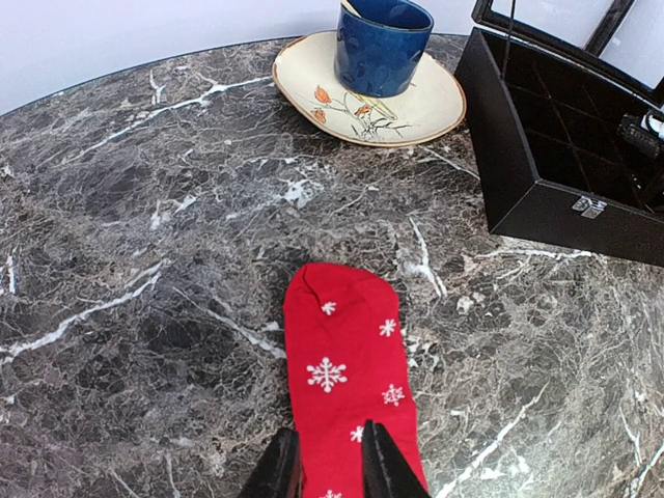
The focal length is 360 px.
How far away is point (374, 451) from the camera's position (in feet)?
0.239

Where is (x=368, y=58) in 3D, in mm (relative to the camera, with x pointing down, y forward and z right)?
(-178, 297, 42)

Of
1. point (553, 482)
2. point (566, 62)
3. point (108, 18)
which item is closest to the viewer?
point (553, 482)

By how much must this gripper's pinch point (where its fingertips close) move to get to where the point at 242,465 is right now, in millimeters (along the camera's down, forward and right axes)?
(83, 102, -53)

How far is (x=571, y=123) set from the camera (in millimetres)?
325

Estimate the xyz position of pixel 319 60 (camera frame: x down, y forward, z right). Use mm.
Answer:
(-207, 352, -5)

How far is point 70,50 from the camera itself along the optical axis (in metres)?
0.315

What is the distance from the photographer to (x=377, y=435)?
0.079 meters

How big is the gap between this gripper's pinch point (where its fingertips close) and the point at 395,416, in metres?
0.136

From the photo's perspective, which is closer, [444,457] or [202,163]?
[444,457]

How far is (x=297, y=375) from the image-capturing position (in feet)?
0.703

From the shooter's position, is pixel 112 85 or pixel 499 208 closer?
pixel 499 208

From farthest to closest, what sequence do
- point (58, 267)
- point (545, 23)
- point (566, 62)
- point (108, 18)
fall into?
point (545, 23), point (566, 62), point (108, 18), point (58, 267)

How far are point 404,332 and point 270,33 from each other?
406 millimetres

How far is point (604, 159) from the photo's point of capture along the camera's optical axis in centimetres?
28.4

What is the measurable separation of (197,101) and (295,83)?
102 mm

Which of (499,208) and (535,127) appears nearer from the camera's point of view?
(499,208)

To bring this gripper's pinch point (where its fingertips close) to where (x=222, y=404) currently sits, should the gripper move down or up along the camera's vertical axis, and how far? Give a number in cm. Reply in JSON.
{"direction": "down", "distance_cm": 4.7}

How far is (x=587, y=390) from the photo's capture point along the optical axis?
0.755ft

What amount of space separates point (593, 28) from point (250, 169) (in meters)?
0.817

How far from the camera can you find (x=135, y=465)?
0.182 m

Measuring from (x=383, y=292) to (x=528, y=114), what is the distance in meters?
0.266

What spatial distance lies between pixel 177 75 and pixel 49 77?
194mm

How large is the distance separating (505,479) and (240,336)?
218 mm

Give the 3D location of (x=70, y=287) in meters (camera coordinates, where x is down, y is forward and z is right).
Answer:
(0.029, 0.230, -0.199)

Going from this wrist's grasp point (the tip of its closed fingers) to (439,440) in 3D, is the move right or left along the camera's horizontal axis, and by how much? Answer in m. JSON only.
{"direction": "right", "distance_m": 0.076}

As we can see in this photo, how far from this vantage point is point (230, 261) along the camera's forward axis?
25.5 cm
